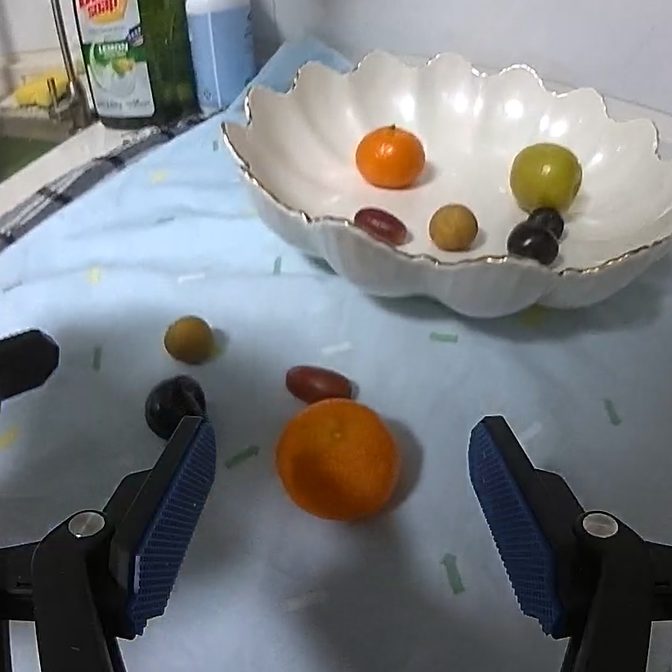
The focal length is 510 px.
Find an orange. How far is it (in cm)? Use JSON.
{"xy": [337, 454], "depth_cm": 16.1}
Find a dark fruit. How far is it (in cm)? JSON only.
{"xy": [178, 398], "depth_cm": 19.2}
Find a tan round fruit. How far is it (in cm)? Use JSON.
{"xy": [455, 225], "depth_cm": 26.9}
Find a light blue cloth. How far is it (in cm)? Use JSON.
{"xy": [315, 653], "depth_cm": 13.4}
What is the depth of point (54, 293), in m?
0.27
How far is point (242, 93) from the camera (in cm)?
44.1
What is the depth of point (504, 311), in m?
0.21
